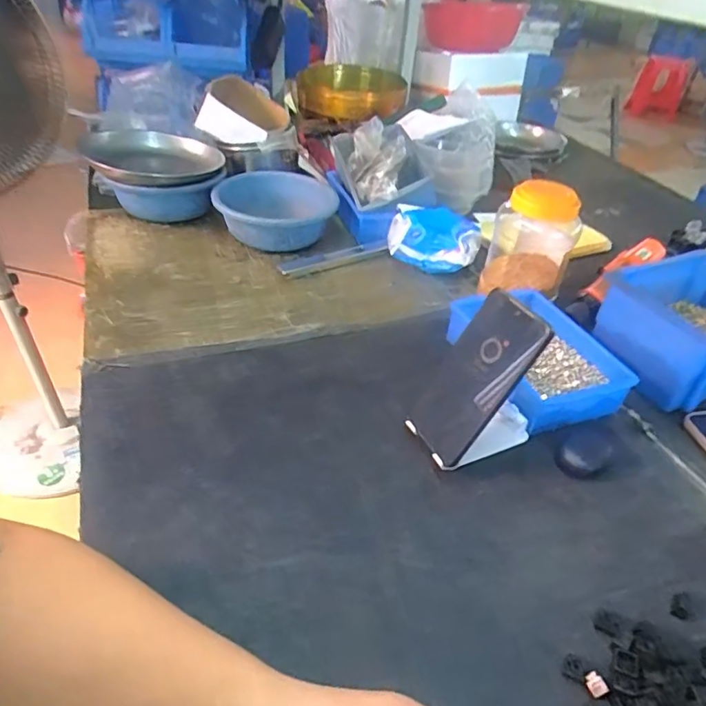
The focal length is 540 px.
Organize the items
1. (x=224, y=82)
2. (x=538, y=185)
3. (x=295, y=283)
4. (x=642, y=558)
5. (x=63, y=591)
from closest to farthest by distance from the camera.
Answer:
(x=63, y=591)
(x=642, y=558)
(x=538, y=185)
(x=295, y=283)
(x=224, y=82)

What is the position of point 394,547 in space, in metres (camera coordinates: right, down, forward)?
(0.034, 0.164, 0.458)

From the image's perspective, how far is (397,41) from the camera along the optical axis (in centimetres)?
163.2

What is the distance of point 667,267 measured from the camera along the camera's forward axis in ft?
2.335

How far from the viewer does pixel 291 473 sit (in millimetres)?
527

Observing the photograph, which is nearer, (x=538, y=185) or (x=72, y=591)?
(x=72, y=591)

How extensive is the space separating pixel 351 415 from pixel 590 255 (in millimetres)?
606

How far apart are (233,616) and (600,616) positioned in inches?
11.42

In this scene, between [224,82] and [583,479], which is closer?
[583,479]

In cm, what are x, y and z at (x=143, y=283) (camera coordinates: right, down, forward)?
(-30.3, -10.1, 79.0)

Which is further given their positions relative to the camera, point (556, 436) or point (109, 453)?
point (556, 436)

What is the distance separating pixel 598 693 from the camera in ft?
1.256

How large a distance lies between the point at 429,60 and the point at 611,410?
124.5 cm

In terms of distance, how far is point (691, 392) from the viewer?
0.625m

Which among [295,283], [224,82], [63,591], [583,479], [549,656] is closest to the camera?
[63,591]

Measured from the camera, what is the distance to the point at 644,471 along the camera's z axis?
1.844 ft

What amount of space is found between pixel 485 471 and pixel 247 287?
432 mm

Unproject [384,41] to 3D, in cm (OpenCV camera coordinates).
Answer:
(9.5, -94.7, 165.8)

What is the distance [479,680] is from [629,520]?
0.727ft

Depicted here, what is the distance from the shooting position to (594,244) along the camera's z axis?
0.951 meters

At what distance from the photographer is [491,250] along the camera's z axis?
2.667 ft

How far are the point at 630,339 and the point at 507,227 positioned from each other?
222 mm

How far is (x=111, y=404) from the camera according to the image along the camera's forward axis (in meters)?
0.582
